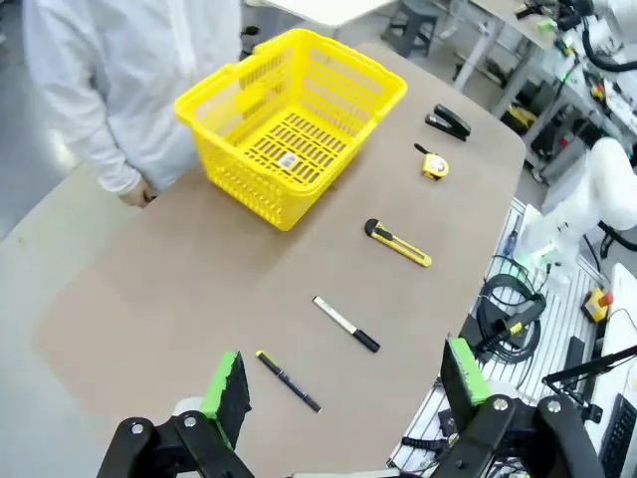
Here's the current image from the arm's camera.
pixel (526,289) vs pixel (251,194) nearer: pixel (251,194)
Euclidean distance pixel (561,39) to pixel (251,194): 101 in
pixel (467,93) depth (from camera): 99 in
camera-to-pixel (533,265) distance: 35 in
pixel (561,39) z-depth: 71 in
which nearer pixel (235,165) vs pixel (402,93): pixel (235,165)
